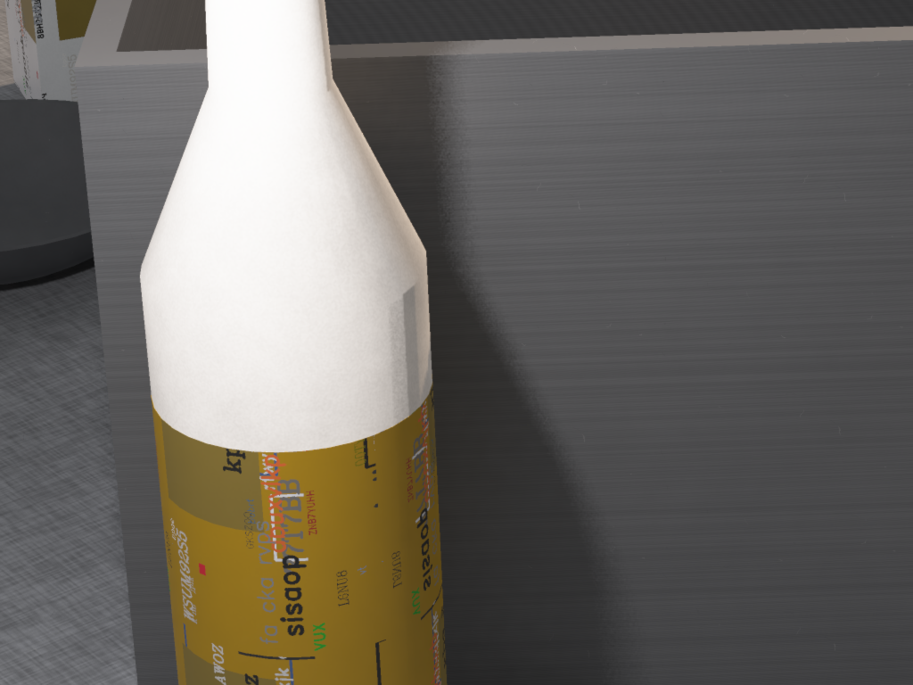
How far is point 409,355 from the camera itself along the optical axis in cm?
78.2

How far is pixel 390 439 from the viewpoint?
0.784 metres

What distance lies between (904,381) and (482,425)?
0.124 m

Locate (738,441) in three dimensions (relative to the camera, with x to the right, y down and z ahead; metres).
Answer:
(0.083, 0.029, 0.883)

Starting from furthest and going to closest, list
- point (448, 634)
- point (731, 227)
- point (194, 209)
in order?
point (448, 634) > point (731, 227) > point (194, 209)

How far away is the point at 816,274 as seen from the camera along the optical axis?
2.815 ft

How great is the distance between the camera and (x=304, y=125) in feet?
2.481

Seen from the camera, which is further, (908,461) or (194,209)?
(908,461)

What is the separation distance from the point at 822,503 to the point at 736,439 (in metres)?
0.034

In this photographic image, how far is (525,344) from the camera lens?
86.9 cm

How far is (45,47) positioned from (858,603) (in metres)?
0.578

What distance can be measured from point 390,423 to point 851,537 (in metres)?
0.182

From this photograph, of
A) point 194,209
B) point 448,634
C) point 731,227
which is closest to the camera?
point 194,209

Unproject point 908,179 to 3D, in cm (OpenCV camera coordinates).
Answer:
(12.8, -4.6, 84.4)

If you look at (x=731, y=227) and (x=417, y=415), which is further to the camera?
(x=731, y=227)

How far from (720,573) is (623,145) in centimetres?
14.4

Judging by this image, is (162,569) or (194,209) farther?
(162,569)

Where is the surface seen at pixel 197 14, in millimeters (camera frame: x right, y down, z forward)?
(-91, -116, 1053)

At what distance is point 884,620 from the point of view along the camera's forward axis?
911mm

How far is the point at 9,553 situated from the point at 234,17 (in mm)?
336

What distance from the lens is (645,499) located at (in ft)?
2.927

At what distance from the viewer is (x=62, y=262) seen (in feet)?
3.919

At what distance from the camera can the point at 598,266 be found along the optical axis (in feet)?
2.813
